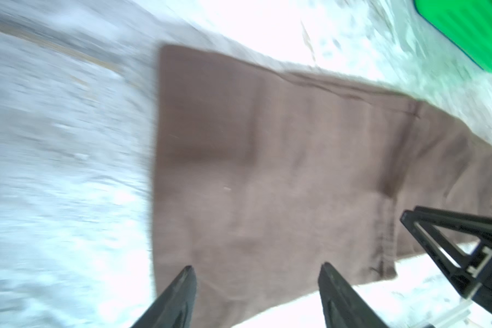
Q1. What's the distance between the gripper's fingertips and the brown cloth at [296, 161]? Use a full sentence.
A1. From the fingertips, the distance to the brown cloth comes to 0.110 meters.

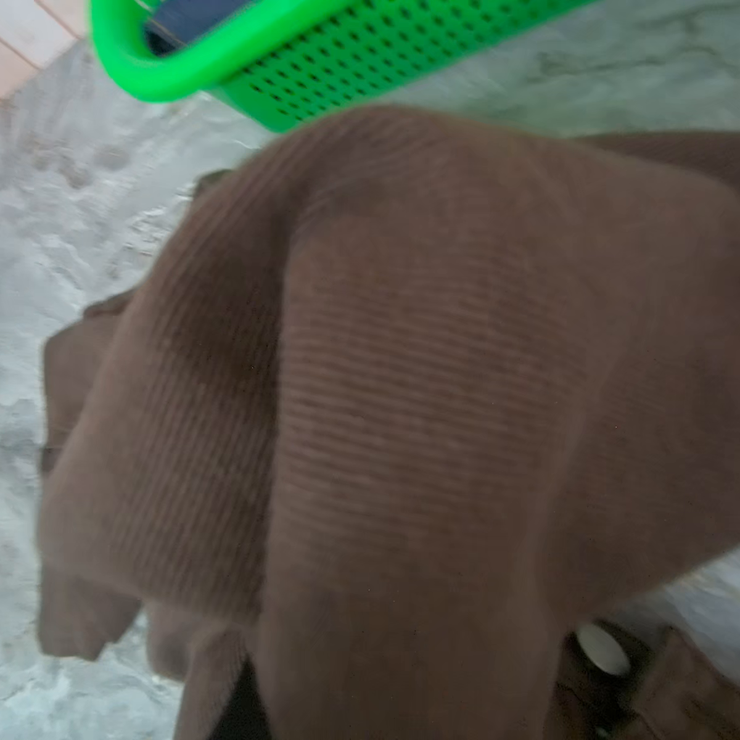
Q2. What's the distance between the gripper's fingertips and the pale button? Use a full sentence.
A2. From the fingertips, the distance to the pale button comes to 0.127 meters.

